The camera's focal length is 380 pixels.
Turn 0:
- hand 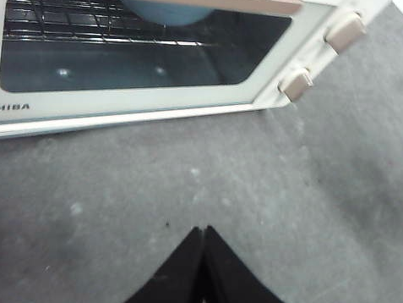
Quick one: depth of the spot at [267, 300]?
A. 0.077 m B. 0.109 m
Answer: A.
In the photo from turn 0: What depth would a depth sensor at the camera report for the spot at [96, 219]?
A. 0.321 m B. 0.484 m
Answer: A.
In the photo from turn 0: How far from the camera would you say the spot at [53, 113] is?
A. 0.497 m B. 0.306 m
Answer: B.
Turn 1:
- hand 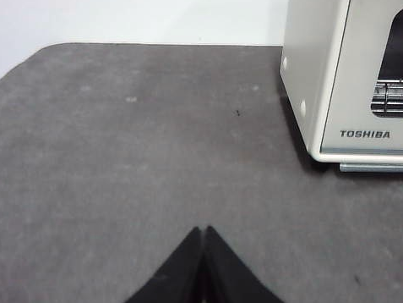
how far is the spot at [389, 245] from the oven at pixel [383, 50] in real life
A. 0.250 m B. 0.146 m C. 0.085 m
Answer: B.
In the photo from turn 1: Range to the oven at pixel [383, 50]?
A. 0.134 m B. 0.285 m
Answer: B.
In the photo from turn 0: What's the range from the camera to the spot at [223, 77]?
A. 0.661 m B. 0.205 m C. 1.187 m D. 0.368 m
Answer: D.
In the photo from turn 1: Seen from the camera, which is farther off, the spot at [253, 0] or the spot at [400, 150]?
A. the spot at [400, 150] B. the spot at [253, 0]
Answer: B.
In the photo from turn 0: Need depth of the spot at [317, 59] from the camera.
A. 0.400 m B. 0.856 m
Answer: A.
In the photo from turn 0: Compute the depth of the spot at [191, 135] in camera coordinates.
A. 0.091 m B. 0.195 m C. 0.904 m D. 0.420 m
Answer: D.
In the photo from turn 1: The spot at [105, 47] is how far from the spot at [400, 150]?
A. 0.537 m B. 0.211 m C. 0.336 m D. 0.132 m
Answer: A.
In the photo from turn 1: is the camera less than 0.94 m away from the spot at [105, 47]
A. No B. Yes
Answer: B.
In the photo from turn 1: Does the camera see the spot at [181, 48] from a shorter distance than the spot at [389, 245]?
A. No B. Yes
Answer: A.
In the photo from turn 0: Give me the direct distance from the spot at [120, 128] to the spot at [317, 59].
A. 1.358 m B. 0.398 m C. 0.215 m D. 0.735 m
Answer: C.
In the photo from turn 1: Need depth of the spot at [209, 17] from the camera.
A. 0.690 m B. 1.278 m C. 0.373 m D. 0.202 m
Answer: A.
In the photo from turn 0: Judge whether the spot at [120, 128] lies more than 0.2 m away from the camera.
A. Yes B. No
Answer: A.
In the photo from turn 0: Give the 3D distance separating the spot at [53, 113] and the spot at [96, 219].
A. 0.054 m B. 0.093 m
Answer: B.
